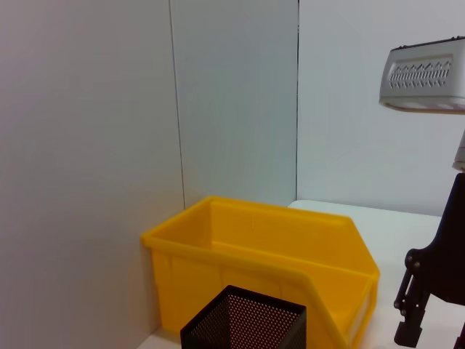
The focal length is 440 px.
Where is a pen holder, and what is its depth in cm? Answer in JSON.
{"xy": [243, 323], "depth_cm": 38.0}
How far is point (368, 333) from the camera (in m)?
0.48
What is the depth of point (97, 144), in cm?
39.4
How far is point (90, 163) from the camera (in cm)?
38.9
